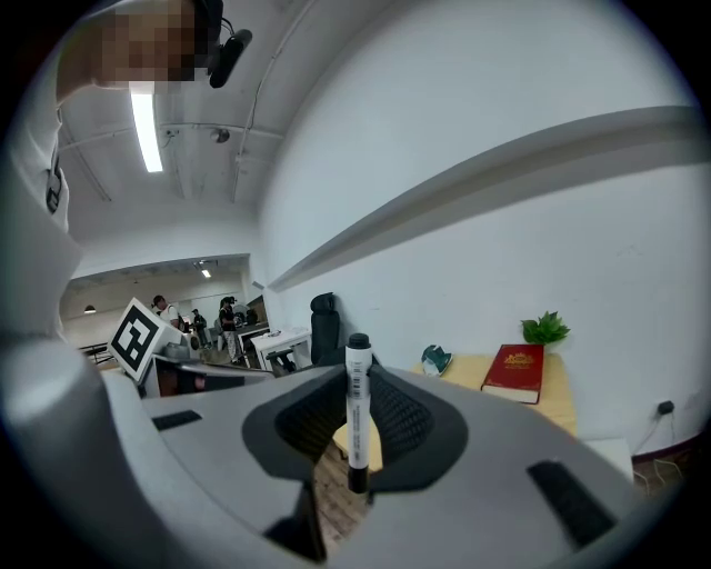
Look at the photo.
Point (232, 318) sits 328cm from the camera.
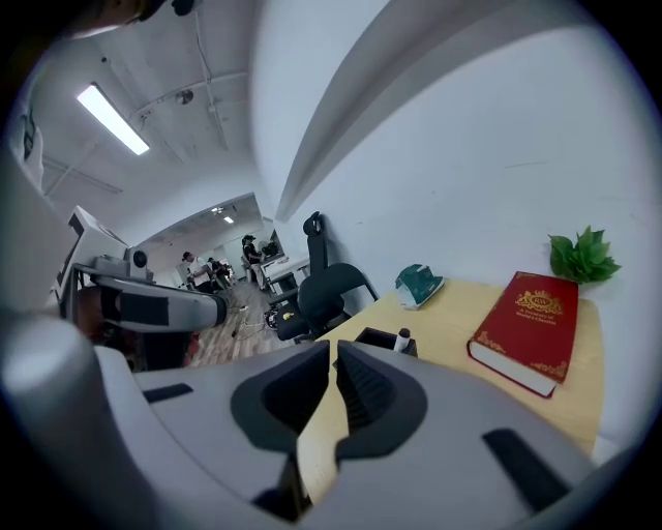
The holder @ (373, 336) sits 24cm from the camera.
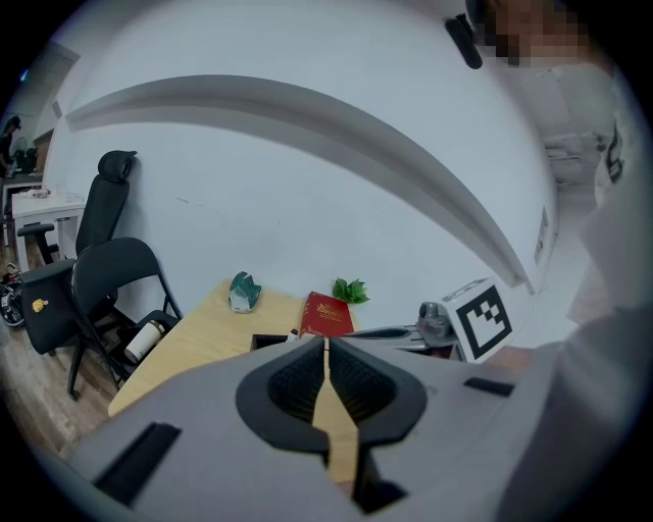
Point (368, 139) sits 51cm from the camera.
